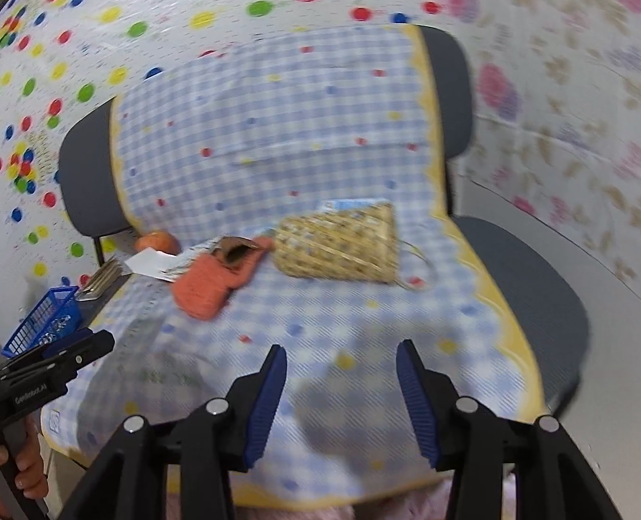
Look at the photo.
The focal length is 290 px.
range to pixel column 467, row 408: 2.6 inches
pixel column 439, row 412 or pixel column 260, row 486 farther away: pixel column 260, row 486
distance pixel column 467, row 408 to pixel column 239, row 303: 11.0 inches
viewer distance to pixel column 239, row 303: 12.3 inches
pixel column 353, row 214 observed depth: 11.7 inches
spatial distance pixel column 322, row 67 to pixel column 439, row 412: 19.0 inches
